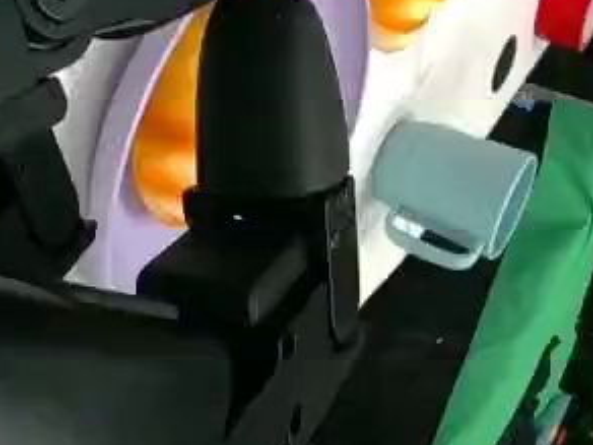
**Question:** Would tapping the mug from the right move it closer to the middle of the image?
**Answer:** Yes.

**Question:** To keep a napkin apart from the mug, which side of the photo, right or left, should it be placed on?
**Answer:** Left.

